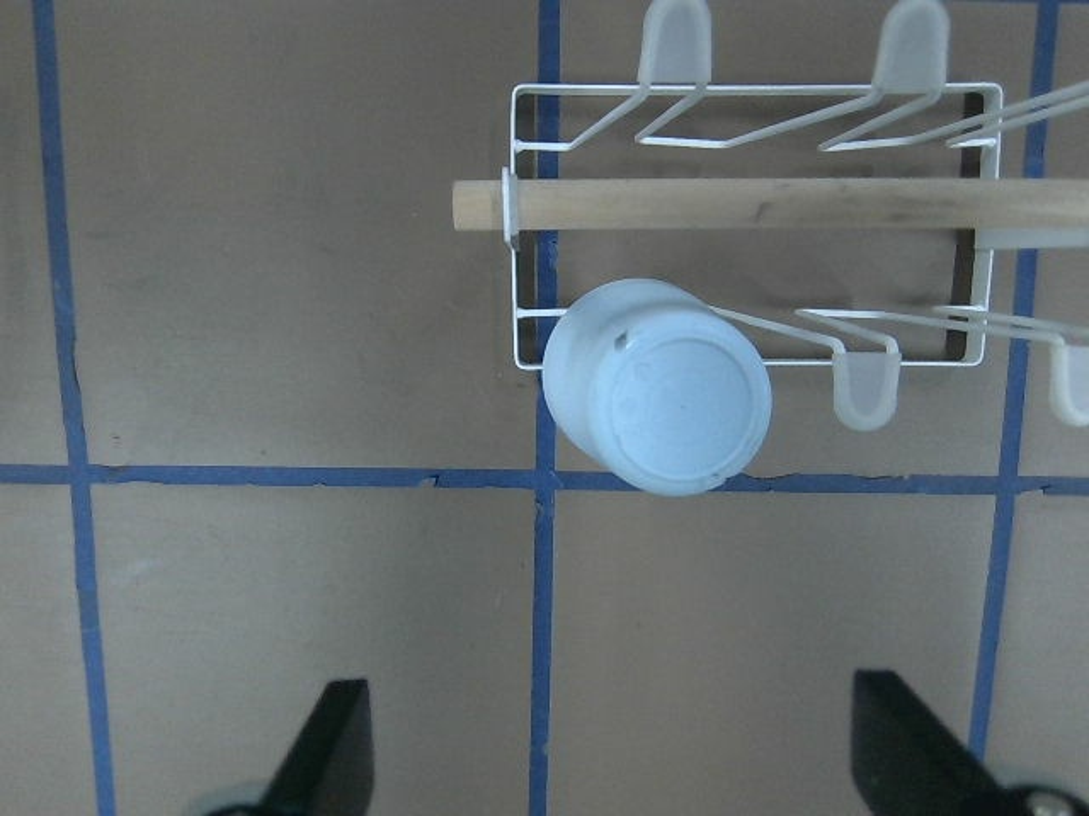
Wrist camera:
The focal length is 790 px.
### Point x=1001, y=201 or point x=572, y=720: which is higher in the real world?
point x=1001, y=201

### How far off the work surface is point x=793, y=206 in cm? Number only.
17.5

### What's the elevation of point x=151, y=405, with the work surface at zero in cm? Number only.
0.0

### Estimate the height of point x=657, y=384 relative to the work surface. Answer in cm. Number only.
16.0

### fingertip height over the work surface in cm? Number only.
24.6

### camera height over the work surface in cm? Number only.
39.5

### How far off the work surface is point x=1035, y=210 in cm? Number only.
17.5

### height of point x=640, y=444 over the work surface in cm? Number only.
16.1

